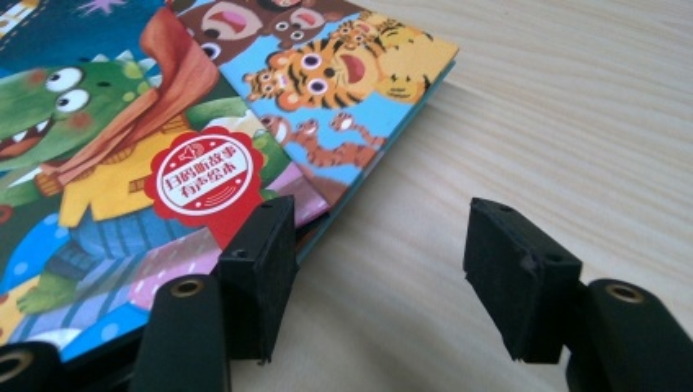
Query: Give the 3D distance separating the spot at pixel (25, 218) and the spot at pixel (687, 120).
Result: 0.262 m
Query: Give the 3D distance separating the spot at pixel (648, 182) and the spot at pixel (401, 255).
Result: 0.112 m
Query: Give the 3D distance separating the spot at pixel (561, 18) and the spot at pixel (339, 247).
Result: 0.192 m
Query: How far does the spot at pixel (401, 255) lie from the point of view of this shot?
Result: 0.138 m
Query: Guess how far the spot at pixel (648, 182) is from the lens.
Result: 0.151 m
Query: Work out how far the spot at pixel (339, 247) is from the camera's viewpoint.
Result: 0.141 m
